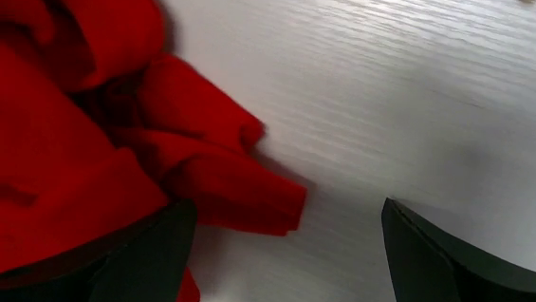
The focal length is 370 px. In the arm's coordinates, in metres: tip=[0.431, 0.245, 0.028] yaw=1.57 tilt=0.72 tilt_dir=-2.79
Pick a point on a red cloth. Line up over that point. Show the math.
Red cloth: pixel (81, 25)
Spot straight below the gripper: (290, 205)
Offset right in the picture ≈ -0.068 m
Offset up in the picture ≈ 0.068 m
Picture right, in the arm's axes = (cos(yaw), sin(yaw)) = (cos(1.57), sin(1.57)) = (0.001, 1.000)
Picture up, in the arm's axes = (-sin(yaw), cos(yaw)) = (-1.000, 0.001)
Move = offset right × picture right + offset up × picture up = -0.068 × (0.001, 1.000) + 0.068 × (-1.000, 0.001) = (-0.068, -0.068) m
New position = tip + move = (0.431, 0.245) + (-0.068, -0.068) = (0.363, 0.177) m
Length of the move = √((-0.068)² + (-0.068)²) = 0.096 m
Lined up already (within 0.02 m)? 0.096 ≥ 0.02, so no
